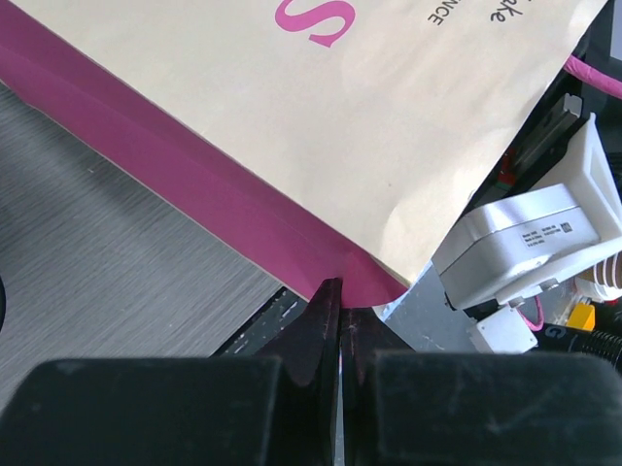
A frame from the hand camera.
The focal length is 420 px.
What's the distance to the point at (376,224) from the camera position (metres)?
~0.09 metres
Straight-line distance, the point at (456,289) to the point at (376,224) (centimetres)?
~7 centimetres
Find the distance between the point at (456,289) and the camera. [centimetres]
~14 centimetres
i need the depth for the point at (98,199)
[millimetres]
~302 millimetres
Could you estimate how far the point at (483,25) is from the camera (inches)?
~4 inches
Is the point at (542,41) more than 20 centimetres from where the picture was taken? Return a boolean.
False
